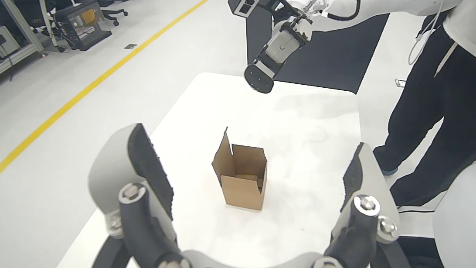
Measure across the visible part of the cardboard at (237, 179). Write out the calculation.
True span ~ 13.2 cm
Opposite edges: (233, 205), (244, 145)
Span in pixels = sqrt((244 - 233)**2 + (205 - 145)**2) = 61 px
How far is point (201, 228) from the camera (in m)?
0.437
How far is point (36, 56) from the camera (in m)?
2.416
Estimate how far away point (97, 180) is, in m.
0.077
